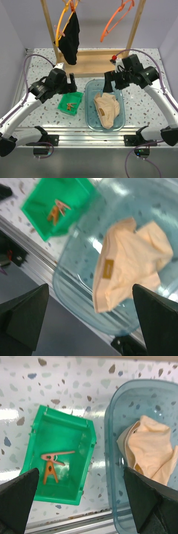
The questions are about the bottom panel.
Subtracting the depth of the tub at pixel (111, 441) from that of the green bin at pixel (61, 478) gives 6.2cm.
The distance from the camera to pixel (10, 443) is 31.4cm.
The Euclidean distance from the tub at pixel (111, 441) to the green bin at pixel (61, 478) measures 15.4cm.
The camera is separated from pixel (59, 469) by 34.4cm.
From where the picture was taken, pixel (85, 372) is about 35.2cm away.
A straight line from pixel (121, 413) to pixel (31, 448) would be 24.8cm long.
